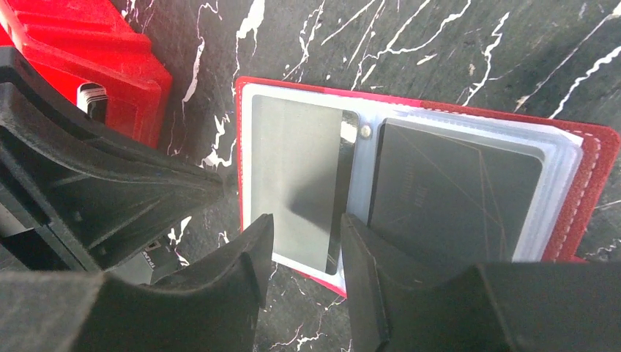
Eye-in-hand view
The z-distance from the camera to the dark red folding card holder located at <586, 161> is 9.4 centimetres.
The direct distance between the spot at <466, 229> and the dark red folding card holder located at <586, 161> works out to 4.1 centimetres.
The spot at <406, 171> is at a depth of 12.6 centimetres.
The spot at <518, 94> appears at a camera distance of 10.1 centimetres.
Measured from the camera, the spot at <351, 260> is 10.8 centimetres away.
Looking at the spot at <83, 145> and the spot at <242, 270>, the camera sits closer to the spot at <242, 270>.
Comparing how far the spot at <528, 28> and the spot at <466, 229> are from the camera, the farther is the spot at <466, 229>.
